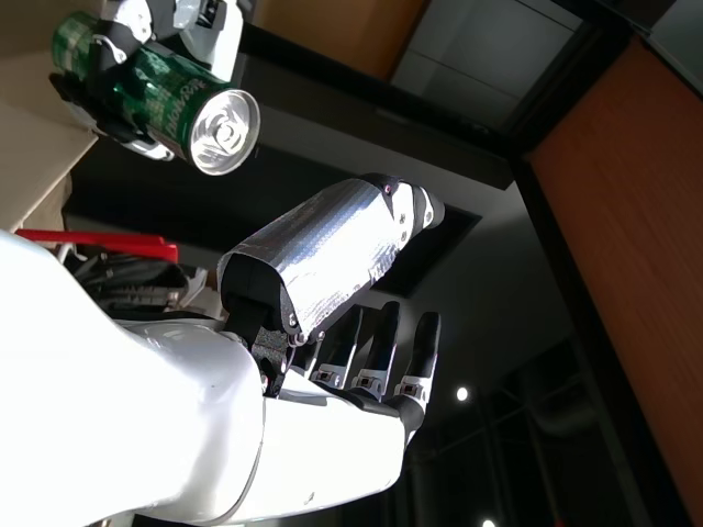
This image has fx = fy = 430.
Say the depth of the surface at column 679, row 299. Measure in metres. about 0.52 m
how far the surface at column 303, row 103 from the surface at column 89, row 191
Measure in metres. about 1.49 m
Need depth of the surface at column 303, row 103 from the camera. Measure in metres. about 2.28 m
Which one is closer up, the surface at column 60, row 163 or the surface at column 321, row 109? the surface at column 60, row 163
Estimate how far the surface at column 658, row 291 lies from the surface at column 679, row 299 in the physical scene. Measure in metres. about 0.03 m
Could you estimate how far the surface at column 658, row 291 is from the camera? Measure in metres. about 0.55 m
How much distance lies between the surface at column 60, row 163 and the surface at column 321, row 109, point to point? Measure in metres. about 2.13 m
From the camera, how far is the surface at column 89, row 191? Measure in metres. about 2.67 m
